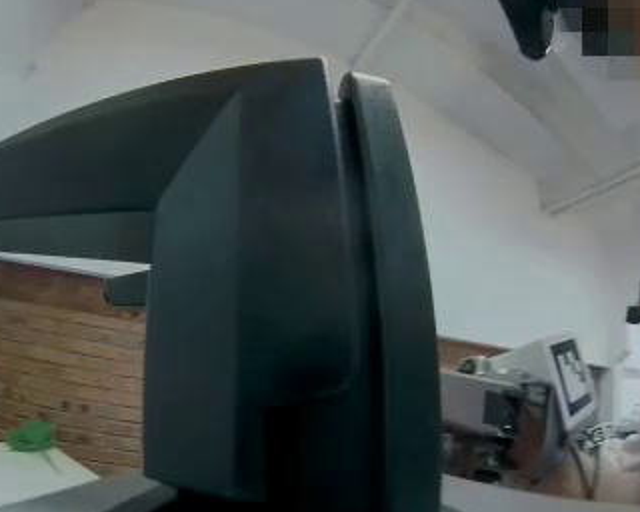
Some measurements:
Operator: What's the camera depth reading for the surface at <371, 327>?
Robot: 6.3 cm
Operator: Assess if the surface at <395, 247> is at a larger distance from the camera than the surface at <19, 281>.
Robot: no
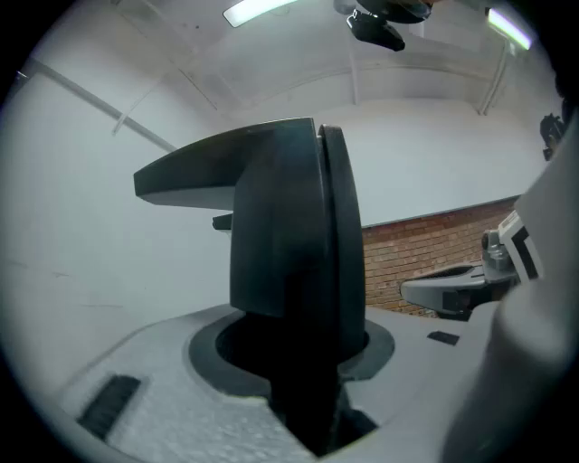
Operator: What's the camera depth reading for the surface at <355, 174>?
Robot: 118.0 cm
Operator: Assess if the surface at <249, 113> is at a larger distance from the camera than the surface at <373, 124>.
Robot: yes
